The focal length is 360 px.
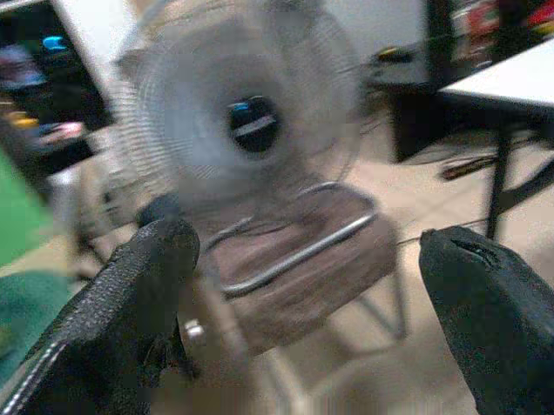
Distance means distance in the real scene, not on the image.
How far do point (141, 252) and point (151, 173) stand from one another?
0.565m

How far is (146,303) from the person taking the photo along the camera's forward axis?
2.74 inches

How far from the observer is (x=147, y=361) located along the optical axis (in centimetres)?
7.0

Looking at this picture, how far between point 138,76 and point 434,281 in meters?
0.585

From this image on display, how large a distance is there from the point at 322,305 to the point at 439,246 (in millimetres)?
625

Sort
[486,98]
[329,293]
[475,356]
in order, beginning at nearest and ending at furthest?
[475,356], [486,98], [329,293]

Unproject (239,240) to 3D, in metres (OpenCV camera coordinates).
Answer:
(-0.081, 0.073, 0.783)

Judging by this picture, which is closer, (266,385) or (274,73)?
(274,73)

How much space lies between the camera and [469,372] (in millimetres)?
79

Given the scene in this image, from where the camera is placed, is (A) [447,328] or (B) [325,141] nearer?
(A) [447,328]

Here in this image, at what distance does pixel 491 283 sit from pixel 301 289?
23.55 inches

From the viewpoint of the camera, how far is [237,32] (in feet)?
1.864

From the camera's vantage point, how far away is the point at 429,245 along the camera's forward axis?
0.095m

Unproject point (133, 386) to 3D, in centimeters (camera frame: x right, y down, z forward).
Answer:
(-2.7, 3.4, 6.7)

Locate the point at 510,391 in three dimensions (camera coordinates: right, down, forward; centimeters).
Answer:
(4.4, 3.5, 6.6)

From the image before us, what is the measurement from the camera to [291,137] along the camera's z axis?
1.971ft

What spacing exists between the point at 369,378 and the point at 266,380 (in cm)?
26.0

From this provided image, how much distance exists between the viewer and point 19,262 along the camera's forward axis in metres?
0.411

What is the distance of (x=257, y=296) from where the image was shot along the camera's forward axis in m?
0.639

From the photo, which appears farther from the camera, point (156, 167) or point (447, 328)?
point (156, 167)

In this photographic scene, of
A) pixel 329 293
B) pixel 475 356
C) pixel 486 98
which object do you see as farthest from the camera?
pixel 329 293

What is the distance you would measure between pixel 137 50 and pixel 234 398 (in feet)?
2.638

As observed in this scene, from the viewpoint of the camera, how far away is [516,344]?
0.063 meters
